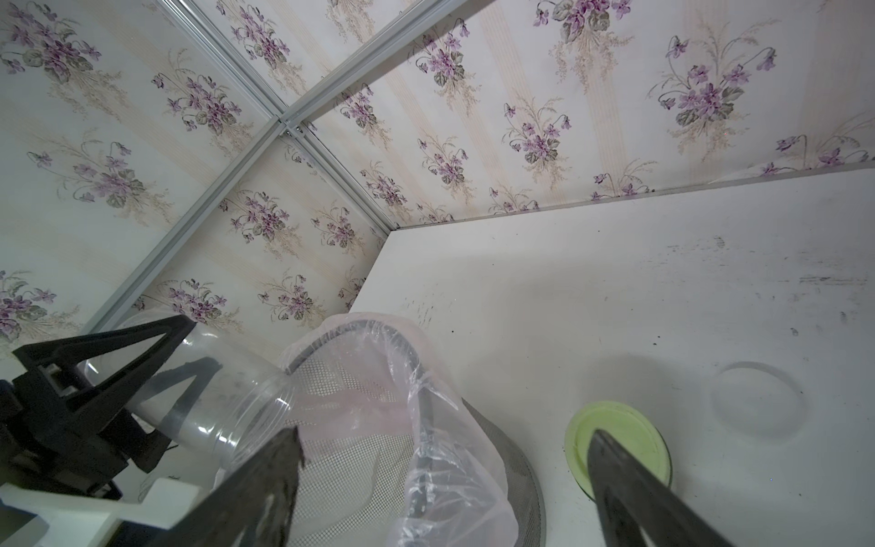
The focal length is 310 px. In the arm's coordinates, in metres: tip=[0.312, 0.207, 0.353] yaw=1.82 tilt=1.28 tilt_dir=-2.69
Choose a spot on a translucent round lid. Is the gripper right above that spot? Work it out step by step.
Translucent round lid: at (758, 399)
Going straight down, the gripper lands at: (632, 543)
Error right in the image ≈ 0.157 m
Error up in the image ≈ 0.102 m
Image right, in the arm's axes = (cos(yaw), sin(yaw)) = (cos(1.82), sin(1.82)) = (-0.247, 0.969)
Image up, in the arm's axes = (-sin(yaw), cos(yaw)) = (-0.969, -0.247)
Move = error right × image right + error up × image up = 0.157 × (-0.247, 0.969) + 0.102 × (-0.969, -0.247) = (-0.138, 0.127) m
New position = tip + move = (0.312, 0.207) + (-0.138, 0.127) = (0.174, 0.334) m
Distance to move = √((-0.138)² + 0.127²) = 0.188 m
Lined up (within 0.02 m)? 0.188 ≥ 0.02, so no
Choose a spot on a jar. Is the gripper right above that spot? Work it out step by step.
Jar: at (204, 393)
Going straight down, the gripper lands at: (632, 543)
Error right in the image ≈ -0.209 m
Error up in the image ≈ 0.062 m
Image right, in the arm's axes = (cos(yaw), sin(yaw)) = (cos(1.82), sin(1.82)) = (-0.247, 0.969)
Image up, in the arm's axes = (-sin(yaw), cos(yaw)) = (-0.969, -0.247)
Move = error right × image right + error up × image up = -0.209 × (-0.247, 0.969) + 0.062 × (-0.969, -0.247) = (-0.008, -0.218) m
New position = tip + move = (0.312, 0.207) + (-0.008, -0.218) = (0.304, -0.011) m
Distance to move = √((-0.008)² + (-0.218)²) = 0.218 m
Lined up (within 0.02 m)? 0.218 ≥ 0.02, so no
